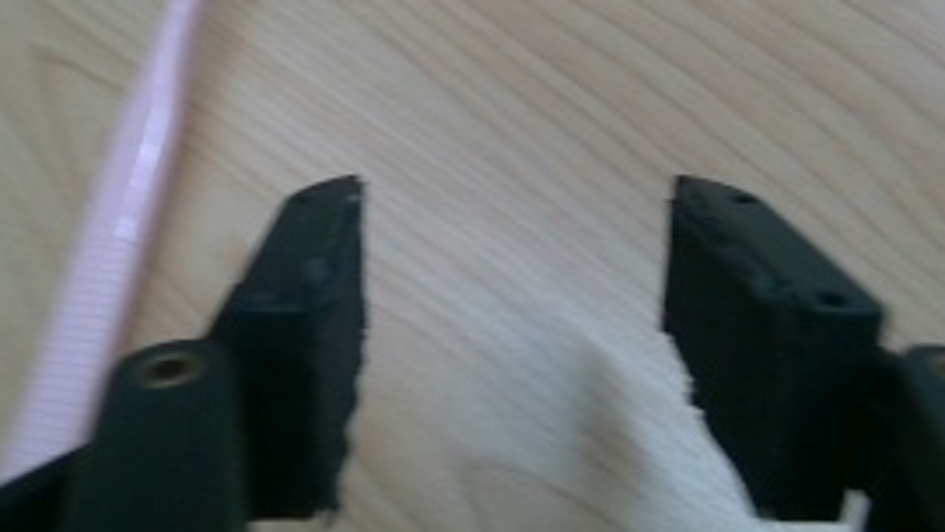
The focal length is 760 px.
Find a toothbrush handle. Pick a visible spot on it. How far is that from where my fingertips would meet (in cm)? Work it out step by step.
Where the fingertips would meet: at (509, 250), depth ≈ 11.2 cm
Toothbrush handle: at (120, 208), depth ≈ 14.3 cm
Ahead = object depth - fingertip depth = 14.3 - 11.2 = 3.1 cm
Right of the fingertips ≈ -7.1 cm
Down from the fingertips ≈ -0.6 cm
Straight-line distance = √(ahead² + right² + down²) = √(3.1² + (-7.1)² + (-0.6)²) = 7.8 cm
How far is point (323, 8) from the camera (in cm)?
17.4
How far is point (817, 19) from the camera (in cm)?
17.1
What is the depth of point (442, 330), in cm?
13.8
